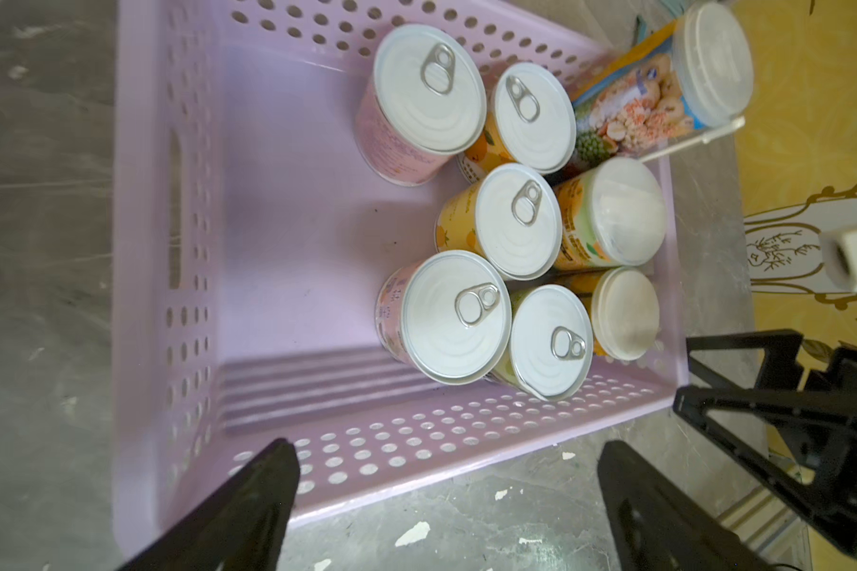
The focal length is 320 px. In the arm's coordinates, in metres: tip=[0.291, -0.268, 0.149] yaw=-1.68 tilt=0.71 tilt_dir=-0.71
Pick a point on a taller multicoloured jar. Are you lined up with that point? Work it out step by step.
Taller multicoloured jar: at (675, 73)
Going straight down, the gripper lands at: (353, 373)
Error right in the picture ≈ 0.157 m
Error up in the picture ≈ 0.171 m
Picture right, in the arm's axes = (cos(yaw), sin(yaw)) = (cos(-1.68), sin(-1.68)) = (-0.109, -0.994)
Picture up, in the arm's axes = (-sin(yaw), cos(yaw)) = (0.994, -0.109)
Move = error right * picture right + error up * picture up = 0.157 * (-0.109, -0.994) + 0.171 * (0.994, -0.109) = (0.153, -0.175) m
Target = tip + move = (0.291, -0.268) + (0.153, -0.175) = (0.444, -0.443) m
Distance to move = sqrt(0.153^2 + (-0.175)^2) = 0.232 m
Lined up (within 0.02 m)? 0.232 >= 0.02, so no
